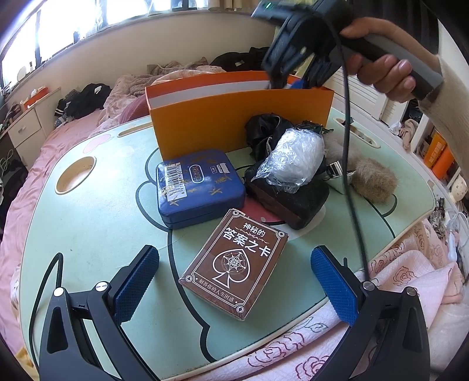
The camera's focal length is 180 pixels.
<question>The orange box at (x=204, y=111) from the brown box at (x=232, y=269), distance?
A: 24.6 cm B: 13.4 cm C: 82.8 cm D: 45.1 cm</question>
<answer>B</answer>
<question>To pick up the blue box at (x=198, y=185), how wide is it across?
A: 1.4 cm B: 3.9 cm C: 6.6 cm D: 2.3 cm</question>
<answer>C</answer>
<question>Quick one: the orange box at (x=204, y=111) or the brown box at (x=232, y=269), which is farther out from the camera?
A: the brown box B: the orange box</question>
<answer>B</answer>
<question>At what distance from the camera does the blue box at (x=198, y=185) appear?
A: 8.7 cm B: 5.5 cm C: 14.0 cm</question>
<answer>C</answer>
